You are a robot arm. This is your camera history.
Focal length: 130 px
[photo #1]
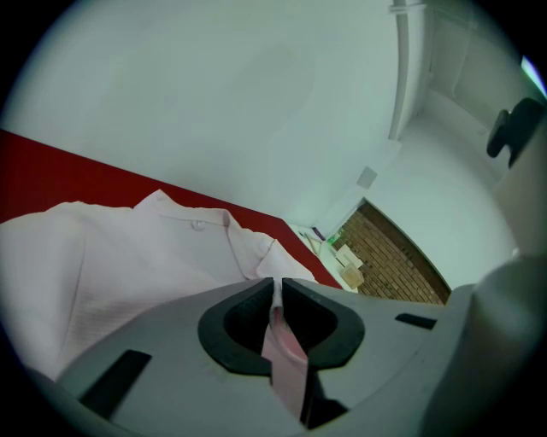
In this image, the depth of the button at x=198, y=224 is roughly 24.5 cm.
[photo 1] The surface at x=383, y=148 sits 107.5 cm from the camera.
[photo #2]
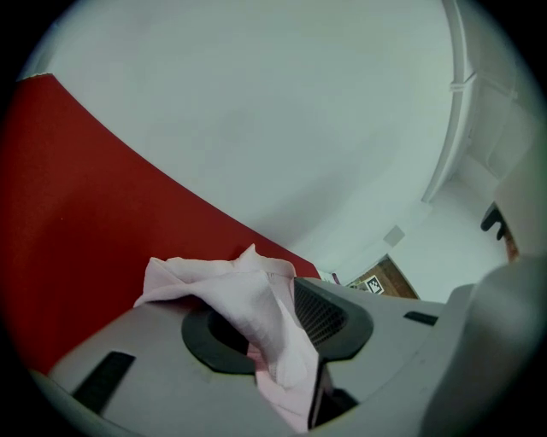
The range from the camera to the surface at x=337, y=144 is 26.2 cm.
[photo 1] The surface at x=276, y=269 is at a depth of 29.5 cm.
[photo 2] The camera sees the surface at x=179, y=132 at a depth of 15.2 cm.
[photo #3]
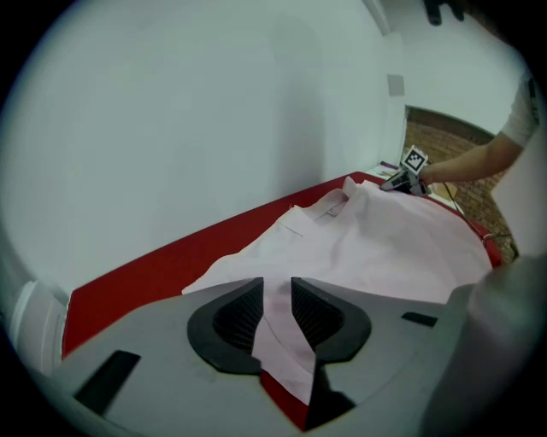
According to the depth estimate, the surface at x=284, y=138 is 29.3 cm from the camera.
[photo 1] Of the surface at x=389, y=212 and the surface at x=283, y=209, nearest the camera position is the surface at x=283, y=209.
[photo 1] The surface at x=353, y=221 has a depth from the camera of 141.3 cm.
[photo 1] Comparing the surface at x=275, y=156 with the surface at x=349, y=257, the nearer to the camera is the surface at x=275, y=156.
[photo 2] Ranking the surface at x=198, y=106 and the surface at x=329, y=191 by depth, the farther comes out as the surface at x=329, y=191.
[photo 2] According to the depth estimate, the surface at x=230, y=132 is 18.2 cm from the camera.
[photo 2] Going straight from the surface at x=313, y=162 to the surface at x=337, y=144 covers 7.3 cm.
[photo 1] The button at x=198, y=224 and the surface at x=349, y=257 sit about 102.8 cm from each other.
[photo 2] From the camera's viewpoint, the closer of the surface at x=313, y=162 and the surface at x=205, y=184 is the surface at x=205, y=184.
